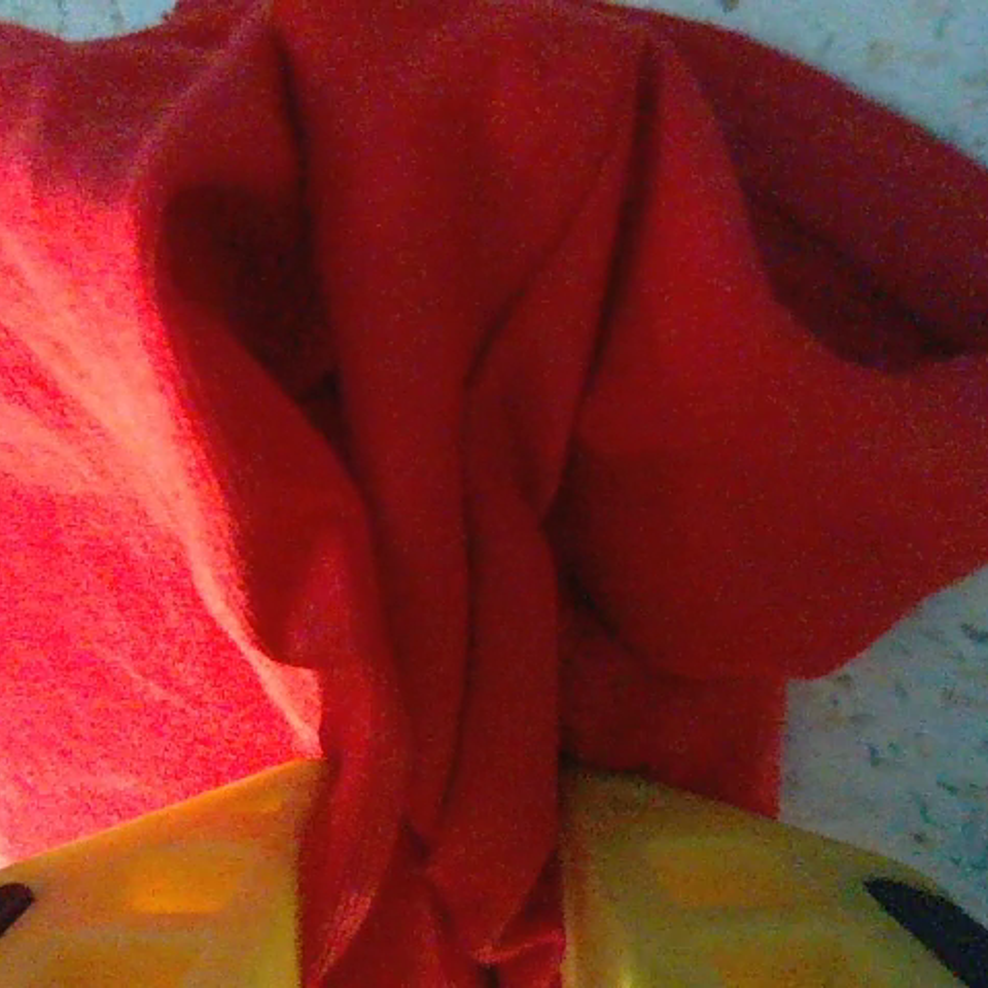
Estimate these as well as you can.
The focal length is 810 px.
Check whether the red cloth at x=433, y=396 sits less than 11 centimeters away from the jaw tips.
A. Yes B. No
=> A
